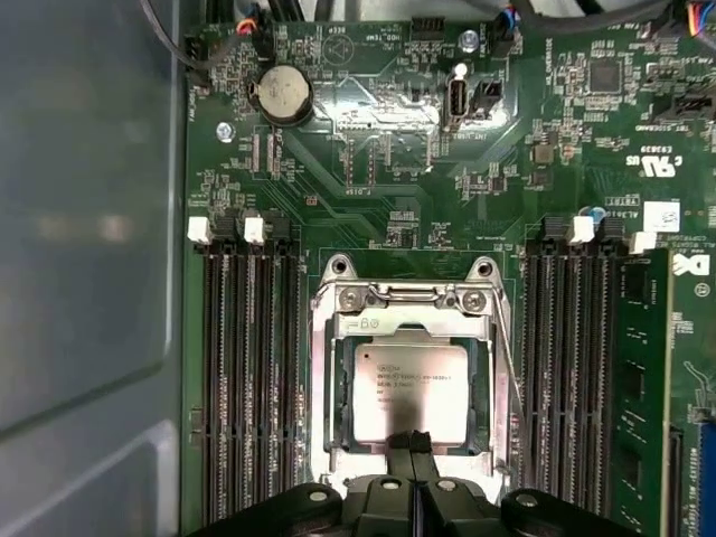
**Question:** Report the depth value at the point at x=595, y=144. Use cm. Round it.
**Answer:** 17 cm

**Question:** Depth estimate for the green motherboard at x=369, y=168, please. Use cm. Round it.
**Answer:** 17 cm

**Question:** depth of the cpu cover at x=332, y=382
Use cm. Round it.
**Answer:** 17 cm

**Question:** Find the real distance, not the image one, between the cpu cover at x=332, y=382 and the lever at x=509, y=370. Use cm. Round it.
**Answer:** 7 cm

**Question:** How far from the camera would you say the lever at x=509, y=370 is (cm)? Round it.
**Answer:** 17 cm

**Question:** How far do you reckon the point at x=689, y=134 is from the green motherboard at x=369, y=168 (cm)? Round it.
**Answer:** 12 cm

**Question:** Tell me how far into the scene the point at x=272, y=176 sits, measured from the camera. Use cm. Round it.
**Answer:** 17 cm

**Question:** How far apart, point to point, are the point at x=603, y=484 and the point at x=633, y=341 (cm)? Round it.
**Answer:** 6 cm

